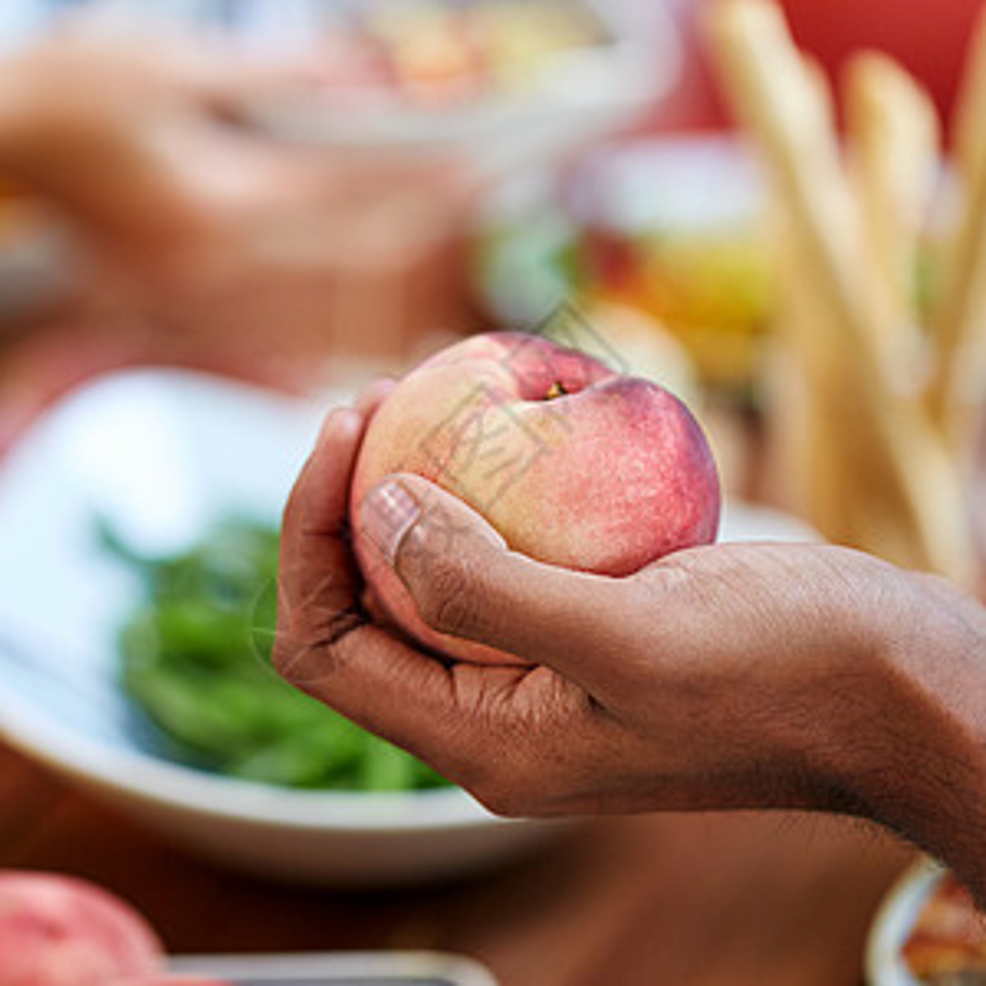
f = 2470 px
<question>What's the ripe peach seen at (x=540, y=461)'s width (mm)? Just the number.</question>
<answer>73</answer>
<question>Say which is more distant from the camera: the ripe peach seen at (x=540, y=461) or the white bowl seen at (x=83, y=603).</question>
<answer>white bowl</answer>
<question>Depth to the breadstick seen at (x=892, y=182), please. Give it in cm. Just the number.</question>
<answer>83.8</answer>
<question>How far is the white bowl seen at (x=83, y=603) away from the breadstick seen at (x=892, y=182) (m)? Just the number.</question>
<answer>0.311</answer>
